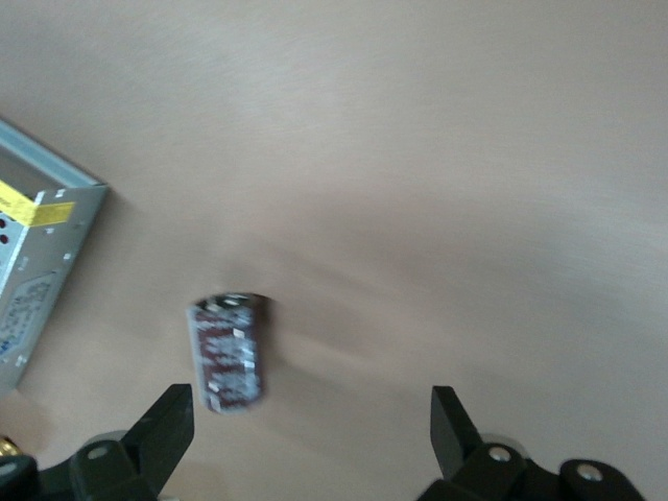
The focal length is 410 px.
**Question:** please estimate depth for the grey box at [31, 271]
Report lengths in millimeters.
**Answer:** 171 millimeters

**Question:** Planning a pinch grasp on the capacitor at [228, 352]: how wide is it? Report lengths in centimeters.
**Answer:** 2.9 centimeters

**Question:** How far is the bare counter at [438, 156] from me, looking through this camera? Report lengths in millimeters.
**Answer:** 170 millimeters

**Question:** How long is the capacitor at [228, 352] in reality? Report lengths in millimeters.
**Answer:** 52 millimeters

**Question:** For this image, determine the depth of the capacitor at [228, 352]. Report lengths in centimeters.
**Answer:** 16.9 centimeters

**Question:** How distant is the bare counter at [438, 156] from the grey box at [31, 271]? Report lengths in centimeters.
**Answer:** 18.0 centimeters

